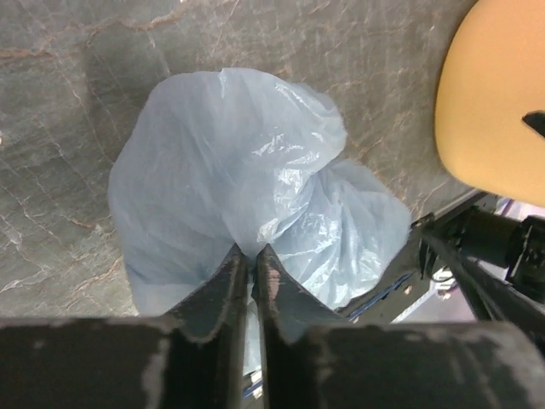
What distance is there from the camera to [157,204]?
14.1cm

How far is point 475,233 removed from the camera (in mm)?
461

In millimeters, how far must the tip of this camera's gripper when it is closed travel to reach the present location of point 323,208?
37

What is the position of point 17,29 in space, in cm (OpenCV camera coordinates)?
(-9.8, -6.7, 13.6)

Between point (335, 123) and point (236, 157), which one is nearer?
point (236, 157)

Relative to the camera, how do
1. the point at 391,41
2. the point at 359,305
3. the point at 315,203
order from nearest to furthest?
the point at 315,203 < the point at 391,41 < the point at 359,305

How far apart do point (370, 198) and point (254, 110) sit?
0.07 m

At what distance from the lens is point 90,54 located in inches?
6.09

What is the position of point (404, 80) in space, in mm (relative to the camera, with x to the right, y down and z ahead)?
(113, -106, 319)

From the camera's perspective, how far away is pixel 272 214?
140 millimetres

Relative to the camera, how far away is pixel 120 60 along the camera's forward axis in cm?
16.3

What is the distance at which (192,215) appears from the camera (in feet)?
0.45

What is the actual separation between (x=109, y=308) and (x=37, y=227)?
0.197 ft

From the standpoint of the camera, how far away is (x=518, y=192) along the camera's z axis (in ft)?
1.16

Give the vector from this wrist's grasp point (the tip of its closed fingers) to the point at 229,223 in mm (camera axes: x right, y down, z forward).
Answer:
(-7, -12, -16)

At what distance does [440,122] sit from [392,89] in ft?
0.27

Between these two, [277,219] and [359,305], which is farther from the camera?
[359,305]

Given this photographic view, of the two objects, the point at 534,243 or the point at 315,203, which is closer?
the point at 315,203

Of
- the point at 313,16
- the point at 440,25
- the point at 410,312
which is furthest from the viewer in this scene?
the point at 410,312

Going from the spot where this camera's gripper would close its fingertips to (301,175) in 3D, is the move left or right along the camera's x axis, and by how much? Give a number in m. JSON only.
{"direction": "right", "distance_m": 0.021}

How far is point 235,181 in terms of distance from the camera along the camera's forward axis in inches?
5.41

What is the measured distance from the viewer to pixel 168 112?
141mm

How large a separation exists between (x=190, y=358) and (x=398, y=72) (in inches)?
12.62

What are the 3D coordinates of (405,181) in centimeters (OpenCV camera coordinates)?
(13.1, -2.3, 37.0)

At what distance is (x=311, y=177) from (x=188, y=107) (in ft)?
0.19

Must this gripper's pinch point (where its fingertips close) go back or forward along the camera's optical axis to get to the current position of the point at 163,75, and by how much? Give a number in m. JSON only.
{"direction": "forward", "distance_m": 0.030}
